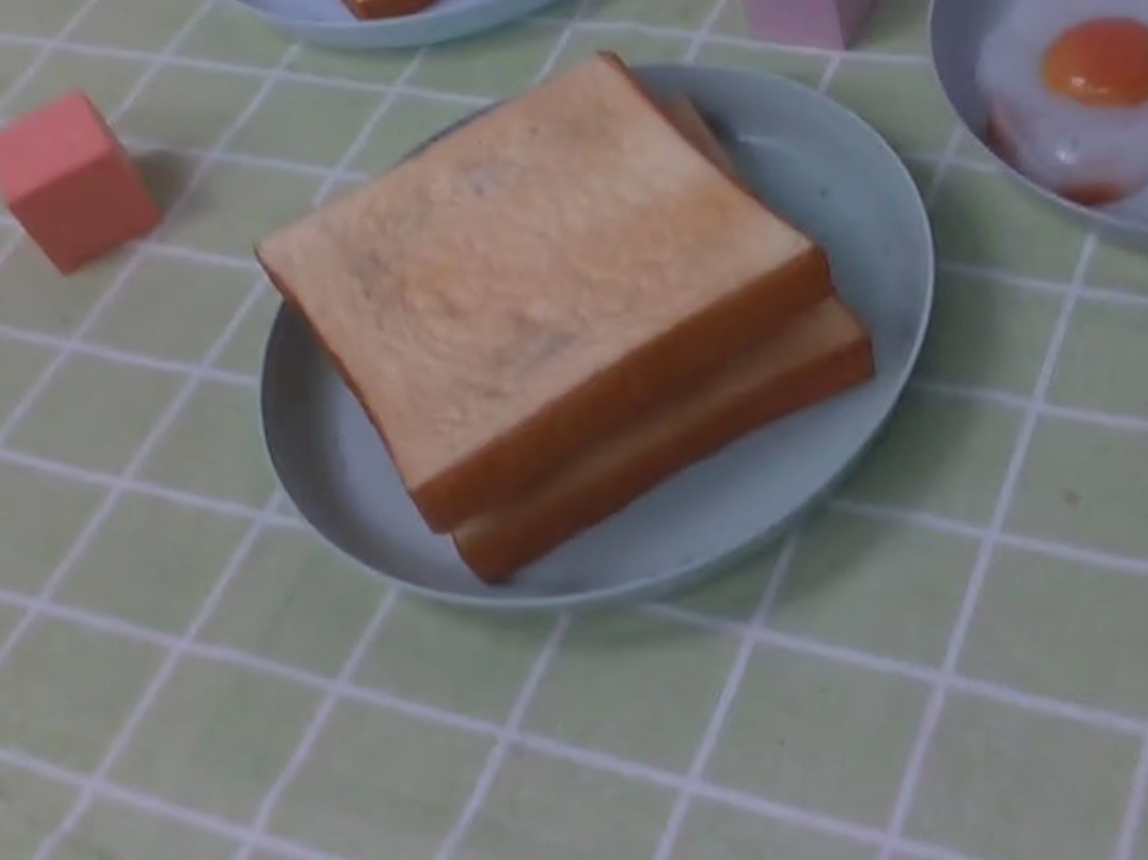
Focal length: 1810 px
Q: Would swinging the camera left bring the coral cube at x=66, y=176 closer to the middle of the image?
A: yes
Q: If a marble started at the coral cube at x=66, y=176 and rolled straight toward the right edge of the photo, would it cross the photo's centre line?
A: yes
